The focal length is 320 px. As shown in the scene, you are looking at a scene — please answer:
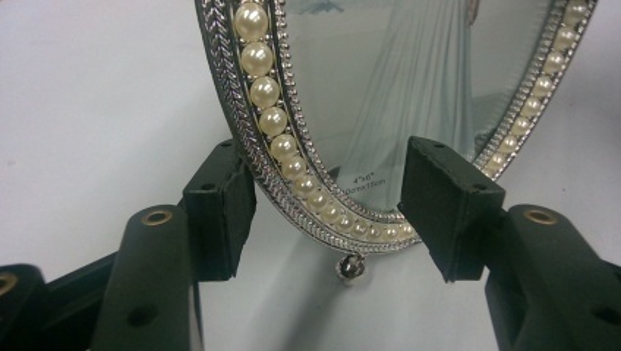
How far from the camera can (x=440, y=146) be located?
9.6cm

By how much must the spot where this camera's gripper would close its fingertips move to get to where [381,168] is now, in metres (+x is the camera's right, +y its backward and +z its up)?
(0.020, -0.001, -0.002)

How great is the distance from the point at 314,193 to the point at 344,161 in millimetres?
16

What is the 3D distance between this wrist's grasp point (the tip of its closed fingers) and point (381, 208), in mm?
26

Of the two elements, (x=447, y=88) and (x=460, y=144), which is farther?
(x=460, y=144)

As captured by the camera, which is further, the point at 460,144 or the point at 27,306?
the point at 460,144

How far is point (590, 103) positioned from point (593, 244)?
0.11 m

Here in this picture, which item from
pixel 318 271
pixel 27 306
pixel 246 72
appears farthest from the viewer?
pixel 318 271

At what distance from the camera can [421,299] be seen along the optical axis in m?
0.13

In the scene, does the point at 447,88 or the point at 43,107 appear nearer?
the point at 447,88

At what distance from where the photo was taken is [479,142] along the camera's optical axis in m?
0.14

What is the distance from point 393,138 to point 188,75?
0.14 m

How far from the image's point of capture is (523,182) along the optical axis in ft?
0.55

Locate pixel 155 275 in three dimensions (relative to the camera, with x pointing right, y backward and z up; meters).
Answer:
(-0.028, -0.057, -0.018)

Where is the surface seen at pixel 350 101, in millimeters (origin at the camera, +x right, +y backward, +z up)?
(12, -98, 23)

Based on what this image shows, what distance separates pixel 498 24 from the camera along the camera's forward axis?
11.6 centimetres

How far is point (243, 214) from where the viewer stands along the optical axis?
0.09 m

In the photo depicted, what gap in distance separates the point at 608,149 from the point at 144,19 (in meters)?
0.31

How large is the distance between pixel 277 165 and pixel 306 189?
0.038 feet

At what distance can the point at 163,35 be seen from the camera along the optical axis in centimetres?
21.7

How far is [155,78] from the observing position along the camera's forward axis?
0.632ft

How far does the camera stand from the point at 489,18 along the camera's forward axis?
11.3cm

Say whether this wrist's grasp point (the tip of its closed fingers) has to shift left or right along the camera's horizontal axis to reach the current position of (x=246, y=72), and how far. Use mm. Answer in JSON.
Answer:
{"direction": "left", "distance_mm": 20}

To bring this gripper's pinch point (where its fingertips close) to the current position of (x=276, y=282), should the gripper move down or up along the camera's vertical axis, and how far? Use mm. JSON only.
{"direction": "down", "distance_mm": 49}

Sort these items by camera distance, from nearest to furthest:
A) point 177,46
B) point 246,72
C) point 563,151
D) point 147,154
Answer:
1. point 246,72
2. point 147,154
3. point 563,151
4. point 177,46

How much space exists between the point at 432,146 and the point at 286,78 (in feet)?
0.16

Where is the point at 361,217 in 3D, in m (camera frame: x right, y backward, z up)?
(0.017, -0.105, -0.014)
